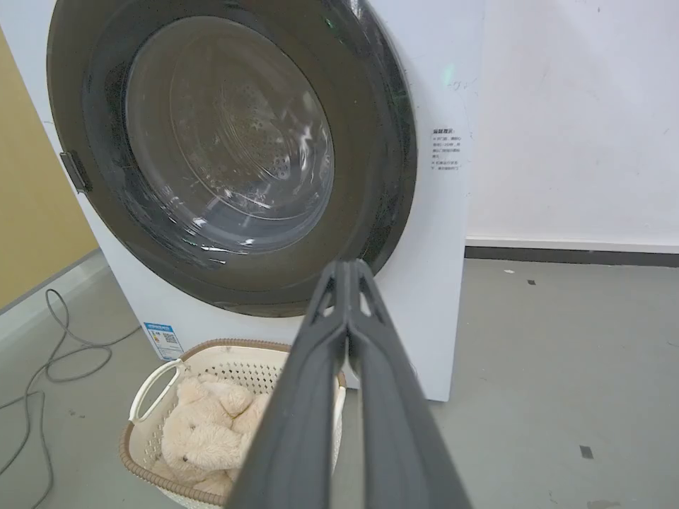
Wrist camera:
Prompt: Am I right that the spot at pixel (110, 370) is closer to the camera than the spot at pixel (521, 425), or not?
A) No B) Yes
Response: A

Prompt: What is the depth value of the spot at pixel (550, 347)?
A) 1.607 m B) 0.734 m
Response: B

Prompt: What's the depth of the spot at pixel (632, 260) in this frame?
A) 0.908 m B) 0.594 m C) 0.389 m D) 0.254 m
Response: A

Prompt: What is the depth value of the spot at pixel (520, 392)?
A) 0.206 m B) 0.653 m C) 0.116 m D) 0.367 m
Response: B

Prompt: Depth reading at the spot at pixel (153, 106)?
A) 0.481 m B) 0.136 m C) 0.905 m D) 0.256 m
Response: A

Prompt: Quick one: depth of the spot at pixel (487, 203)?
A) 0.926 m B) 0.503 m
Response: A

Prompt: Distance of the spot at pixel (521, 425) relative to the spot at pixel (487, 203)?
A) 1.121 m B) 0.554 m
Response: B

